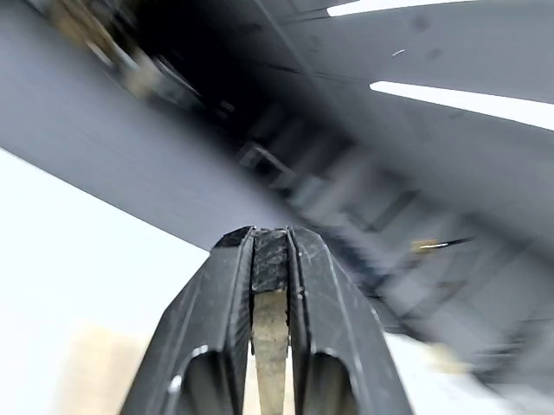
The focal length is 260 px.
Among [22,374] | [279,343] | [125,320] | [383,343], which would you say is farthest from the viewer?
[125,320]

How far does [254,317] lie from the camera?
0.076 m

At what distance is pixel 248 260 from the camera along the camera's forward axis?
0.246 ft

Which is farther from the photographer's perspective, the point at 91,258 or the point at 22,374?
the point at 91,258

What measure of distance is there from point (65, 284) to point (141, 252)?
0.353ft

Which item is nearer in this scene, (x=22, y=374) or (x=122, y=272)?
(x=22, y=374)

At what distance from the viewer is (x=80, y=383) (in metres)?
0.200

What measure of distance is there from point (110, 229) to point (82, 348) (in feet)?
0.600

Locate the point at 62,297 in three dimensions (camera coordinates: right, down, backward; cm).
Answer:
(-20.2, 7.3, -24.7)

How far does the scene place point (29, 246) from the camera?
0.878 feet

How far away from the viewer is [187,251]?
1.412ft

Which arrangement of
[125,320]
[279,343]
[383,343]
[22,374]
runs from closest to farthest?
[383,343], [279,343], [22,374], [125,320]

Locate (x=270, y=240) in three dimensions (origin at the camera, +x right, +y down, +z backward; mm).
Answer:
(-2, 7, -85)

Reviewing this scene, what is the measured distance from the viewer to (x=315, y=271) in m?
0.065

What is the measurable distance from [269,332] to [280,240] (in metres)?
0.028

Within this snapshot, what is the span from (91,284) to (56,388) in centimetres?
11.0

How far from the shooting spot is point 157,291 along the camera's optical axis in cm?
32.3

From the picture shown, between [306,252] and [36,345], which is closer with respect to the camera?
[306,252]

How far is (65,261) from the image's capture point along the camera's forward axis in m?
0.280

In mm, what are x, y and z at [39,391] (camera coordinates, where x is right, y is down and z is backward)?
(-167, 120, -180)

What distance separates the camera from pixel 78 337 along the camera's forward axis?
0.226 m
